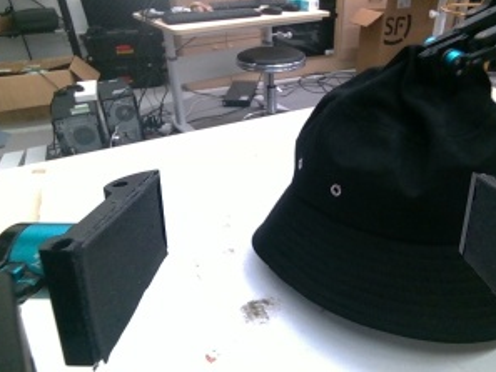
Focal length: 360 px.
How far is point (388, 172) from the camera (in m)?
0.261
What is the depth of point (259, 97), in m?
2.466
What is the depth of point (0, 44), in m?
2.705
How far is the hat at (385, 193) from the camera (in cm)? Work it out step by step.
True span ≈ 20.1 cm
Opposite edges: (383, 69), (388, 331)
Span in the image = √((388 - 383)² + (331 - 69)²) = 262 px
Distance from the camera = focal length × true span / span in the image = 360 × 20.1 / 262 = 27.6 cm
